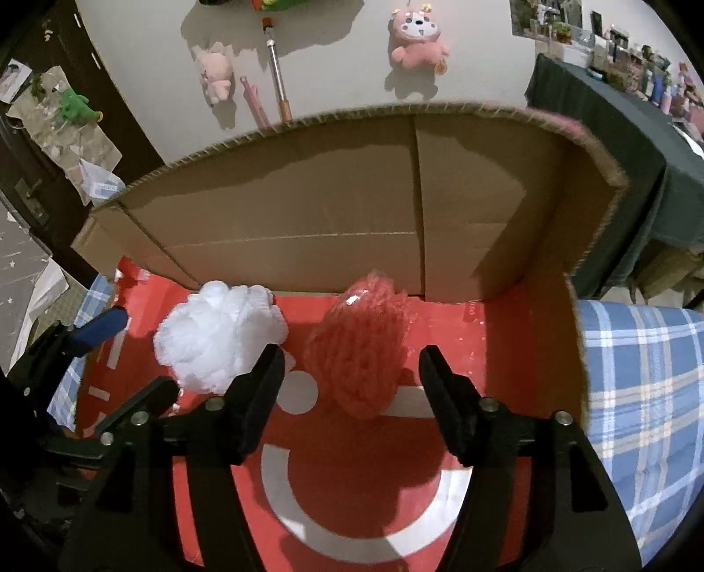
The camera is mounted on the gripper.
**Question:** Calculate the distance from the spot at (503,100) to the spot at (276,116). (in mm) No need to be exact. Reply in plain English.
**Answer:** Straight-line distance, the spot at (503,100) to the spot at (276,116): 895 millimetres.

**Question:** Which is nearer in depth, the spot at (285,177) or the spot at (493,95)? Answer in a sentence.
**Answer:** Out of the spot at (285,177) and the spot at (493,95), closest to the camera is the spot at (285,177).

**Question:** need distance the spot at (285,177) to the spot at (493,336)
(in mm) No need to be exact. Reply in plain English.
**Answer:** Straight-line distance, the spot at (285,177) to the spot at (493,336): 156 millimetres.

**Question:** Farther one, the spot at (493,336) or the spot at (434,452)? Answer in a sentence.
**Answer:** Comparing the spot at (493,336) with the spot at (434,452), the object at greater depth is the spot at (493,336).

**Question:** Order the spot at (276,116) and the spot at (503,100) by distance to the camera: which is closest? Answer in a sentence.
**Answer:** Comparing how far the spot at (276,116) and the spot at (503,100) are from the camera, the nearer is the spot at (503,100).

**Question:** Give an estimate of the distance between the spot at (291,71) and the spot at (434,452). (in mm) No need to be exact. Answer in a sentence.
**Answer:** A straight line from the spot at (291,71) to the spot at (434,452) would be 1112 millimetres long.

